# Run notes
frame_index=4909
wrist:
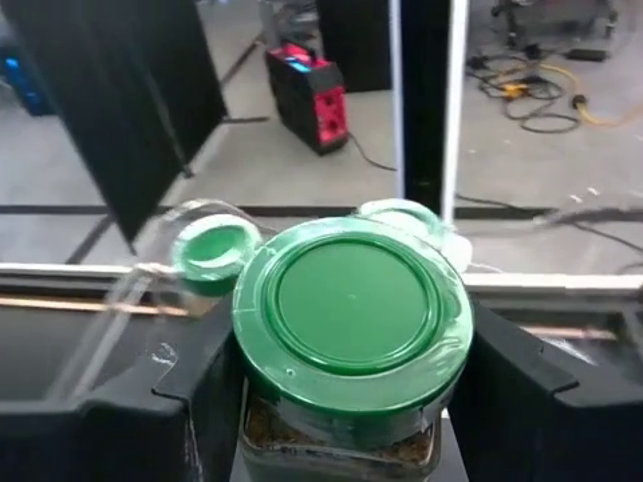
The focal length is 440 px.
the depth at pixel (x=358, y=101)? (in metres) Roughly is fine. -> 2.4
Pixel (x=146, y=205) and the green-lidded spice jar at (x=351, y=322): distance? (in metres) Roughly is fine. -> 1.8
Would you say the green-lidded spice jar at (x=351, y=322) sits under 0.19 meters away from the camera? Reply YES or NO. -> YES.
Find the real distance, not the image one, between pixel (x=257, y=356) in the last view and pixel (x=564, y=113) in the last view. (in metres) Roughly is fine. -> 2.3
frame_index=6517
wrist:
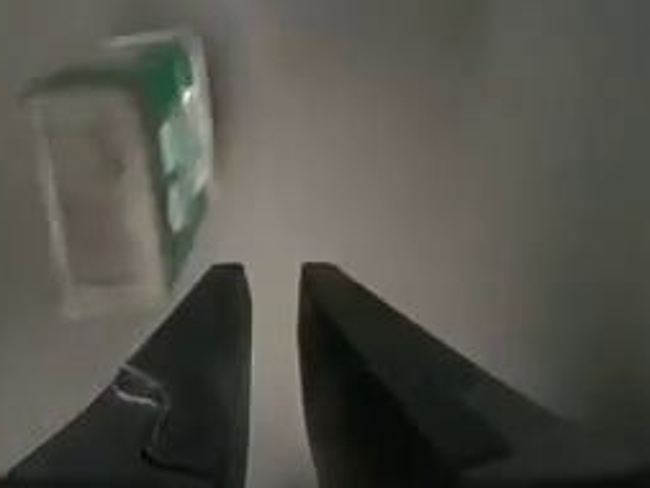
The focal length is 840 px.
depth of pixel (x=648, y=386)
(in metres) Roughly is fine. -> 0.3
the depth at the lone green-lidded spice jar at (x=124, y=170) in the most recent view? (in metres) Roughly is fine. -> 0.2
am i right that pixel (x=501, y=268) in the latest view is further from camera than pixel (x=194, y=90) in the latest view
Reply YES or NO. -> YES.
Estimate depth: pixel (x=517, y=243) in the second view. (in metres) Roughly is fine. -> 0.3
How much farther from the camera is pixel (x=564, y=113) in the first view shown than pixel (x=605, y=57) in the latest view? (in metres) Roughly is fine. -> 1.8
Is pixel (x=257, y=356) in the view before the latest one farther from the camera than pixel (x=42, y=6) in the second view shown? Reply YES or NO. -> NO.
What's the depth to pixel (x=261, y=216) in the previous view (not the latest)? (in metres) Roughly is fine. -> 1.8
